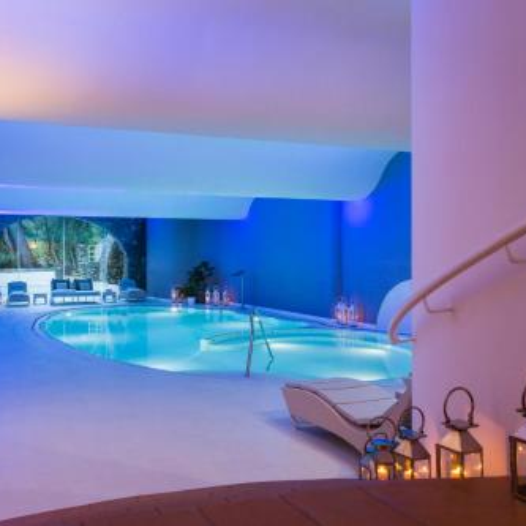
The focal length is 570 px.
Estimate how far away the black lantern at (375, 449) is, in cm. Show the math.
Opposite edges: (385, 418), (383, 480)
Actual size ~ 29.6 cm
Size in pixels = sqrt((385 - 383)**2 + (480 - 418)**2) = 62 px
Depth = focal length * actual size / size in pixels = 570 * 29.6 / 62 = 272.1 cm
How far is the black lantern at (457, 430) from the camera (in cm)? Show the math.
Opposite edges: (458, 385), (460, 478)
Actual size ~ 37.9 cm
Size in pixels = sqrt((460 - 458)**2 + (478 - 385)**2) = 93 px
Depth = focal length * actual size / size in pixels = 570 * 37.9 / 93 = 232.3 cm
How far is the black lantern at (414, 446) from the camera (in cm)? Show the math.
Opposite edges: (411, 405), (414, 479)
Actual size ~ 32.7 cm
Size in pixels = sqrt((414 - 411)**2 + (479 - 405)**2) = 74 px
Depth = focal length * actual size / size in pixels = 570 * 32.7 / 74 = 251.9 cm
